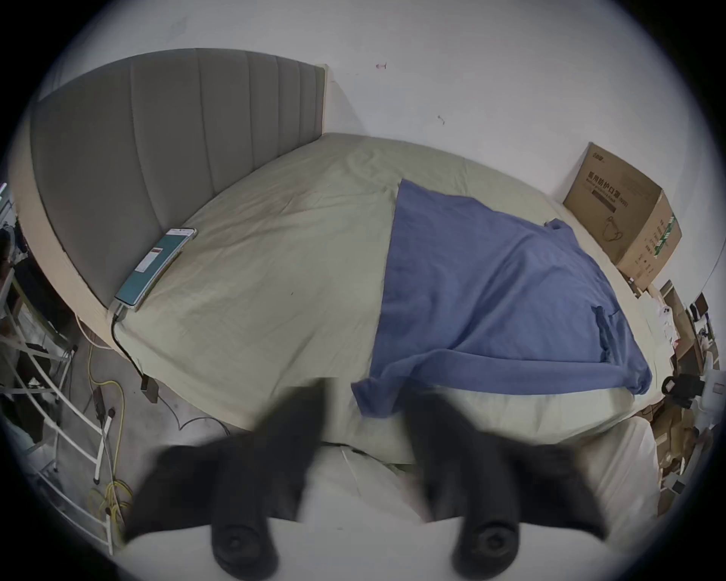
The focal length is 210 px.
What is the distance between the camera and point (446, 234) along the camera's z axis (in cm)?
33.1

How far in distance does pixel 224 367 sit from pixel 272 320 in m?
0.065

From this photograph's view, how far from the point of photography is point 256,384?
15.5 cm

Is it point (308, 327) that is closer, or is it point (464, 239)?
point (308, 327)

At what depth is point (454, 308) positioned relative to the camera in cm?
22.4

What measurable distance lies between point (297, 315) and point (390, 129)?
1089mm

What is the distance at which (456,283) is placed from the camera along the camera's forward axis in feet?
0.831

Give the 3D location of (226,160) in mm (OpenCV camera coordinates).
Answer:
(-308, -294, 362)

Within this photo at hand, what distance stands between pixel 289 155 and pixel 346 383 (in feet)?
2.277

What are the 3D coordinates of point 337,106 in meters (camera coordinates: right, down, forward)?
(-0.128, -0.924, 0.813)

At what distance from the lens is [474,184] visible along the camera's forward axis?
1.886ft

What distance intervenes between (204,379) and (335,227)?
25.7 centimetres

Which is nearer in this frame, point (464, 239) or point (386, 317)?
point (386, 317)

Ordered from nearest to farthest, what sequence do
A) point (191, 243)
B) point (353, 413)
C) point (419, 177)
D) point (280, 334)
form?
point (353, 413)
point (280, 334)
point (191, 243)
point (419, 177)

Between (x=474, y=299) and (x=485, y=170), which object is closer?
(x=474, y=299)

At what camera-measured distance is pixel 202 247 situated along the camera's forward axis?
25.4 centimetres

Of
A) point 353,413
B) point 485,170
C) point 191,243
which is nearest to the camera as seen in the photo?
point 353,413

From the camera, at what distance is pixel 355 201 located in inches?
14.66

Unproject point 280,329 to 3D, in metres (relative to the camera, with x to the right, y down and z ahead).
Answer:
(-0.078, 0.036, 0.193)

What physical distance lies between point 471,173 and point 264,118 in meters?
0.726

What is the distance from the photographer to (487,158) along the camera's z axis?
2.856 ft

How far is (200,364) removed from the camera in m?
0.154

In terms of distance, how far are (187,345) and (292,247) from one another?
6.88 inches
